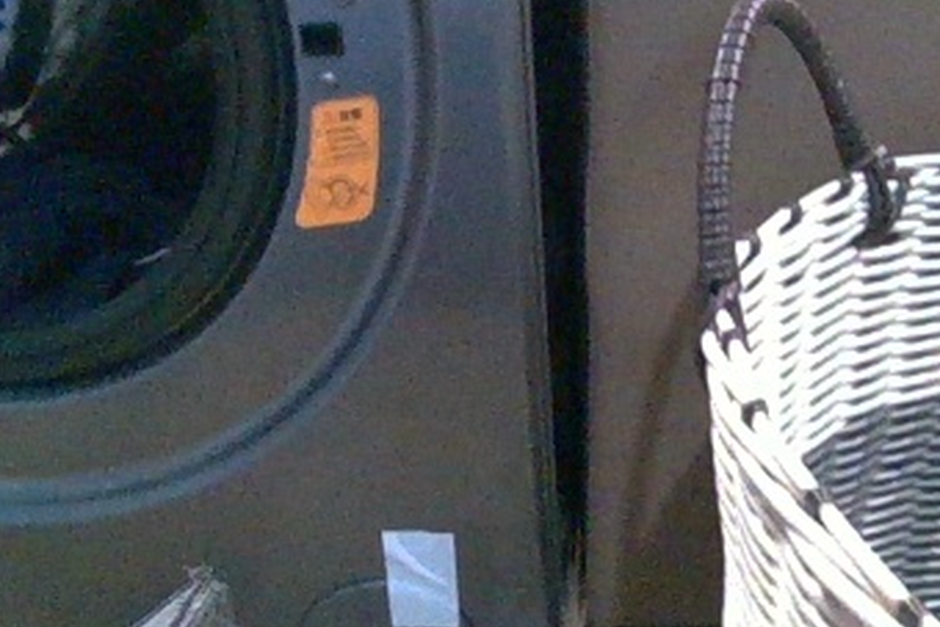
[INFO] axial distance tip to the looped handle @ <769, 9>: 28cm
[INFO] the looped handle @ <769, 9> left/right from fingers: Right 5cm
